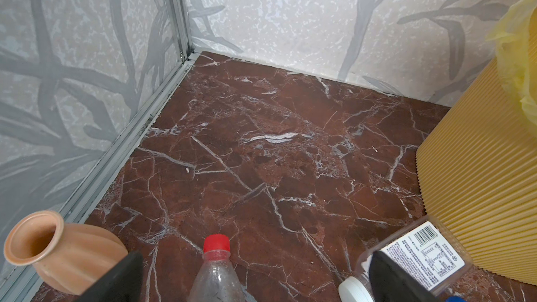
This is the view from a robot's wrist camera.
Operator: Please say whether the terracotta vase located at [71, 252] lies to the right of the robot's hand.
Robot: No.
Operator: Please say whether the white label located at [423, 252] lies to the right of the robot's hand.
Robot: Yes.
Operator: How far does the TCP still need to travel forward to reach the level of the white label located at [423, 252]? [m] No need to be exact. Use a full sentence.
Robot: In the gripper's forward direction, the gap from the tips to the white label located at [423, 252] measures 0.12 m.
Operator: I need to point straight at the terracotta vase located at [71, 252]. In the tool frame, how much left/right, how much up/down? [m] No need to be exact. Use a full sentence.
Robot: Aligning the claw with the terracotta vase located at [71, 252] in the end effector's frame takes 0.15 m left and 0.08 m down.
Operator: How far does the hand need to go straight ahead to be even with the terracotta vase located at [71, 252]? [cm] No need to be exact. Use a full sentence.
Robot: Along the tool axis, the terracotta vase located at [71, 252] sits beyond the tool tip by 7 cm.
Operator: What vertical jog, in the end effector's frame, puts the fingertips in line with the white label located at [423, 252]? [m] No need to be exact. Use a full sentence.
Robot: The up/down offset of the white label located at [423, 252] from the tool axis, in the tool frame, is 0.15 m down.
